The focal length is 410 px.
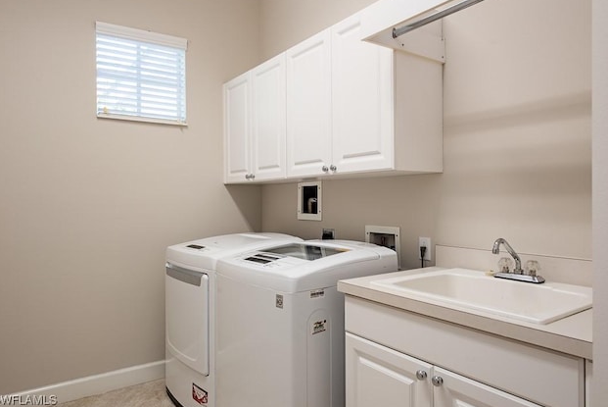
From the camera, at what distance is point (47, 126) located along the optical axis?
8.05 ft

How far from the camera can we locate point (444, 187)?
1924mm

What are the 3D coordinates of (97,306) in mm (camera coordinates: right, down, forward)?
(-1317, 655, 2624)

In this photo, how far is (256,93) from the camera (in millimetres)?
2657

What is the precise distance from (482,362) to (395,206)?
113 cm

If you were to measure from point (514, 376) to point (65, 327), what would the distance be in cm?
251

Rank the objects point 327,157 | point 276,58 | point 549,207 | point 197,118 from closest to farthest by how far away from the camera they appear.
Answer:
point 549,207, point 327,157, point 276,58, point 197,118

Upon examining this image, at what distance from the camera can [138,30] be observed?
8.96 feet

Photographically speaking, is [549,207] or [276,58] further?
[276,58]

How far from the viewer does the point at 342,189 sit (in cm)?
252

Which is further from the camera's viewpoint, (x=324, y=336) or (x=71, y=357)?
(x=71, y=357)

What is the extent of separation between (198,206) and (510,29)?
2188mm

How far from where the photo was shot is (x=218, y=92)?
3.05 meters

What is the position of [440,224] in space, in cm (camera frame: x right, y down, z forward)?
(64, 10, 194)

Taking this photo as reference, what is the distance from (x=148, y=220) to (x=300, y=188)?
105 cm

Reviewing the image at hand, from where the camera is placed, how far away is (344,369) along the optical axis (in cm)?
174

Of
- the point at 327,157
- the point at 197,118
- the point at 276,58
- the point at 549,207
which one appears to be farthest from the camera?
the point at 197,118

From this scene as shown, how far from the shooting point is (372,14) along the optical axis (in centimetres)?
159

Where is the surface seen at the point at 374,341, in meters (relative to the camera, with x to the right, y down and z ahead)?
(0.25, 0.49, 1.46)

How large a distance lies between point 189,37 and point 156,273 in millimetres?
1675

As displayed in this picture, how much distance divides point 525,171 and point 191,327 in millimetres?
1774

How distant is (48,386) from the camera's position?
2462mm

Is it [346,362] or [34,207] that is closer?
[346,362]
